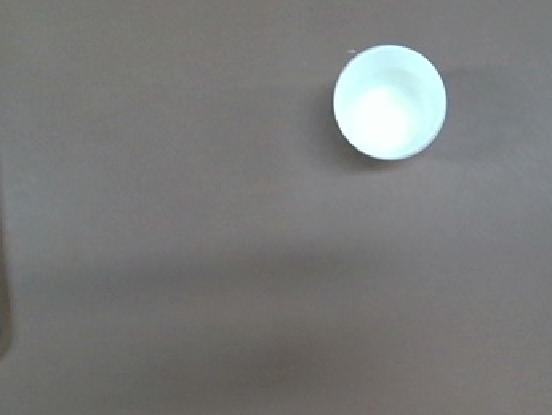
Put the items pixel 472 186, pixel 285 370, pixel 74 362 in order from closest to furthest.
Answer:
pixel 472 186 → pixel 285 370 → pixel 74 362

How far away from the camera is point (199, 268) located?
533mm

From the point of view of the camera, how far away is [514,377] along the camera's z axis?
0.481 metres

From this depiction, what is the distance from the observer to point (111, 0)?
54.6 centimetres

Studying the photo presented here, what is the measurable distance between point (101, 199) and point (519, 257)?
352 millimetres

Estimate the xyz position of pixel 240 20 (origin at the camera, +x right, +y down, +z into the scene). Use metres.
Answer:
(-0.026, -0.151, 0.524)

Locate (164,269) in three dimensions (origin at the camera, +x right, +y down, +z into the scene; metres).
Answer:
(-0.093, 0.054, 0.540)

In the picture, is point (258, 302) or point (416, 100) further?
point (258, 302)

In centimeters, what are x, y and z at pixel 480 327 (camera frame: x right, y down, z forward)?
(16.8, 9.8, 48.7)

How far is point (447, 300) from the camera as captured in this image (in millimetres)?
492

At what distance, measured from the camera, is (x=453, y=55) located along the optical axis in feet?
1.611

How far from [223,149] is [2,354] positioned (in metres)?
0.268

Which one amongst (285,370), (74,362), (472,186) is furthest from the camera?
(74,362)

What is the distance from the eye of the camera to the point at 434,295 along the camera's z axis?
49.4 cm

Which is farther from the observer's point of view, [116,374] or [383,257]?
[116,374]

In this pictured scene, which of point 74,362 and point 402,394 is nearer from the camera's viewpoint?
point 402,394

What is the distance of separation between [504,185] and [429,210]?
0.064 m

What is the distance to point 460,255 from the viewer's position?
19.31 inches

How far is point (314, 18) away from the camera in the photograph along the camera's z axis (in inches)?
20.18

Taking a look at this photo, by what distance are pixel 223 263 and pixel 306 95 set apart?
155mm

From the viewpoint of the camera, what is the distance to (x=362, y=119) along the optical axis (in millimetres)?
502

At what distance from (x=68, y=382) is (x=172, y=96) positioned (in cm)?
26.3

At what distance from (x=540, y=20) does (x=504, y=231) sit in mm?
169
